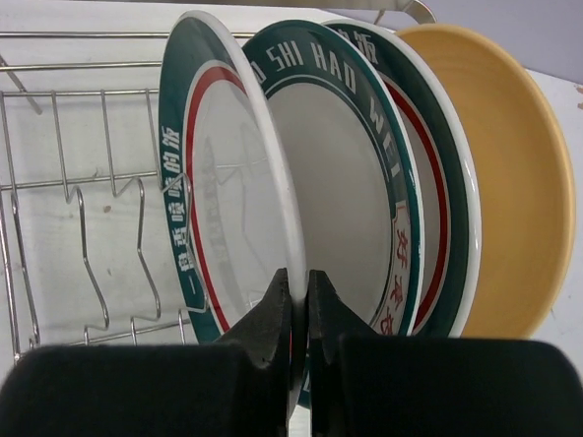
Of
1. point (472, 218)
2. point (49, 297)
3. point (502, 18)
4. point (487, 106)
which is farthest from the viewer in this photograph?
point (502, 18)

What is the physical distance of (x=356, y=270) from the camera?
0.582ft

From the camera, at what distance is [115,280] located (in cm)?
28.4

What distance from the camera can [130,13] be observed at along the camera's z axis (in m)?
0.31

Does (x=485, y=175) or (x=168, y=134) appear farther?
(x=168, y=134)

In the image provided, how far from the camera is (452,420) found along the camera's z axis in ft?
0.10

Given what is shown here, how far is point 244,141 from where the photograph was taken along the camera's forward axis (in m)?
0.18

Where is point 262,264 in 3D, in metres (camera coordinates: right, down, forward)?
(-0.014, 0.023, 0.192)

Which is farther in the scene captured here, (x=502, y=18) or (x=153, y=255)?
(x=502, y=18)

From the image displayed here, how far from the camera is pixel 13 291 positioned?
26.6 cm

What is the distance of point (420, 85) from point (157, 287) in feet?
0.76

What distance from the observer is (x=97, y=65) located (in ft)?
0.96

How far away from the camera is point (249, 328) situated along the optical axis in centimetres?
8.9

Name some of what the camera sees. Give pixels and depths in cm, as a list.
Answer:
- dish rack [41,98]: 28.4 cm
- plain tan-yellow plate [514,197]: 17.5 cm

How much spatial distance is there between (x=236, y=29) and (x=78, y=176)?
176 mm

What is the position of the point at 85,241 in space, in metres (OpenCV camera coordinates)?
(-0.149, 0.017, 0.281)

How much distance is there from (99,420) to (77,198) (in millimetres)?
291

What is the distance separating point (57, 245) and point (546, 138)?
11.85 inches
